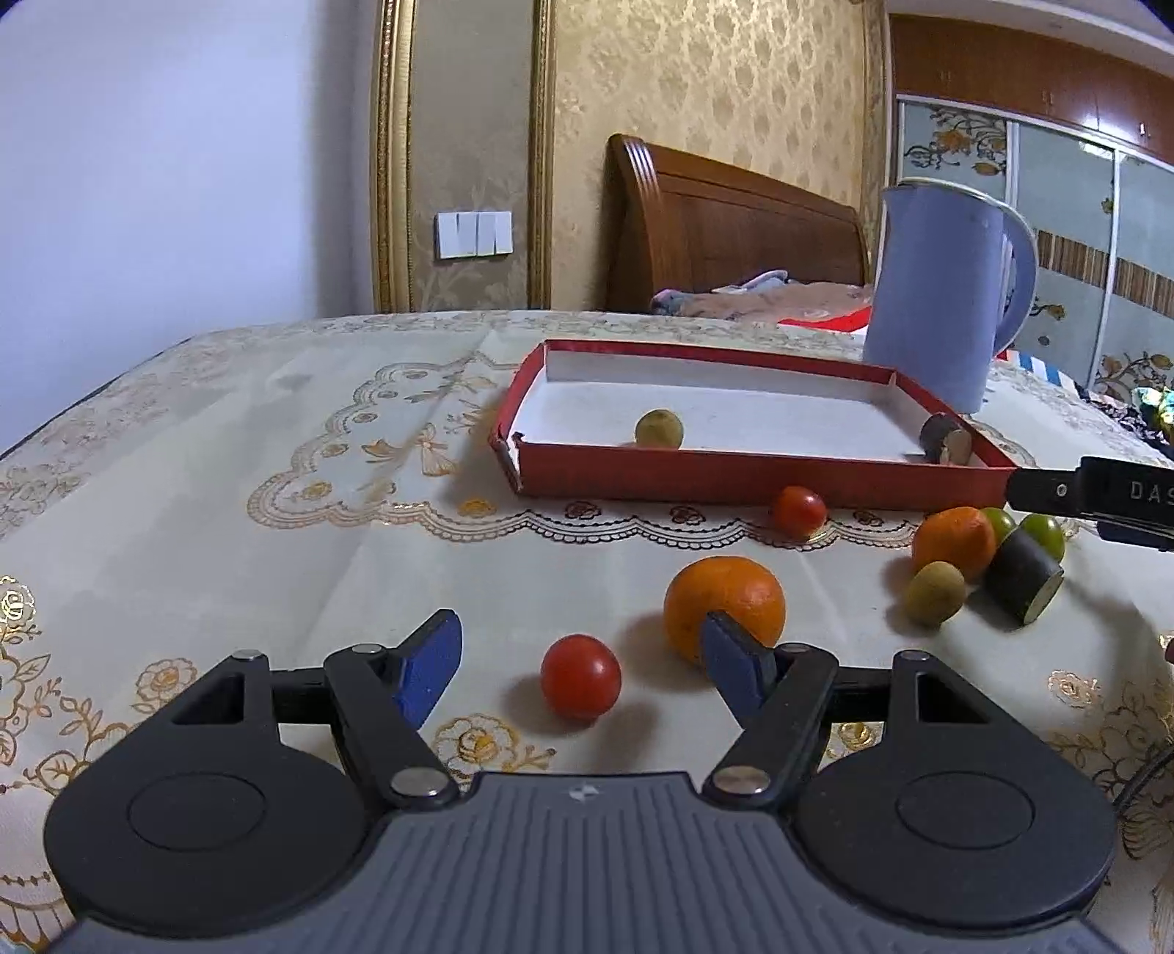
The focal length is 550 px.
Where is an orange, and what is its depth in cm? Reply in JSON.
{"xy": [739, 588], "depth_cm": 17.9}
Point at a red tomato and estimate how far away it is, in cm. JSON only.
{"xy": [580, 671], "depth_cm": 15.8}
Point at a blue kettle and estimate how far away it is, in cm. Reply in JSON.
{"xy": [939, 323], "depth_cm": 44.4}
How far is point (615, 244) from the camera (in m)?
1.307
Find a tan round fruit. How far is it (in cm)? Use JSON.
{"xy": [935, 594], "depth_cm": 19.5}
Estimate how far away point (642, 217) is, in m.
1.212
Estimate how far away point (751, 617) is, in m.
0.173
